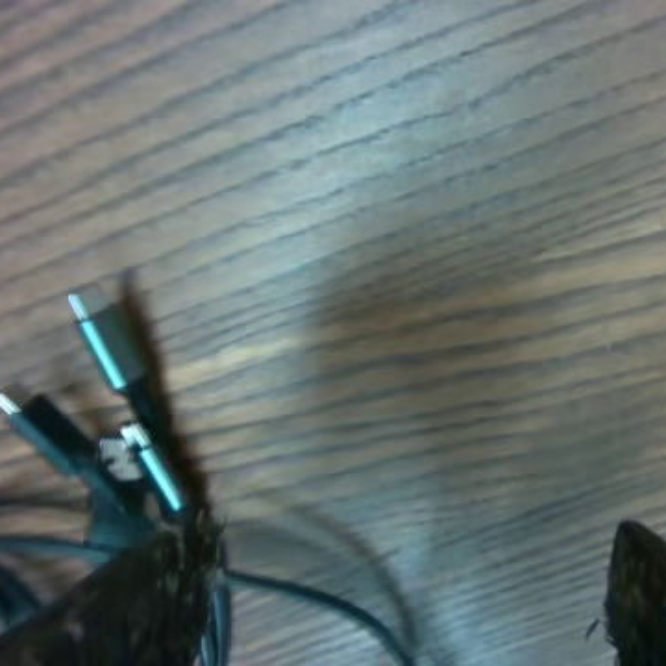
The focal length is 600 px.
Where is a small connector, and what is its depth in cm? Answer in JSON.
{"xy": [104, 330], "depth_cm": 17.0}
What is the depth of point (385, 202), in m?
0.169
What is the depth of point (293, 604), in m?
0.189
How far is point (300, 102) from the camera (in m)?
0.164
